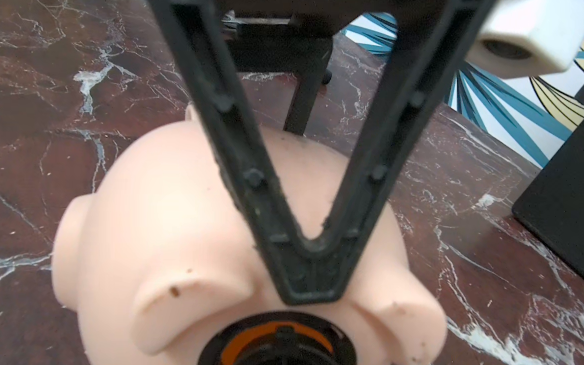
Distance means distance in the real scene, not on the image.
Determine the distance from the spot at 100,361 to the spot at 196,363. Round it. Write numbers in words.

three centimetres

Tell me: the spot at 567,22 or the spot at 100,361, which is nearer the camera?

the spot at 100,361

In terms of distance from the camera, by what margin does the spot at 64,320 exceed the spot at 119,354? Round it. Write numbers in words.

six centimetres

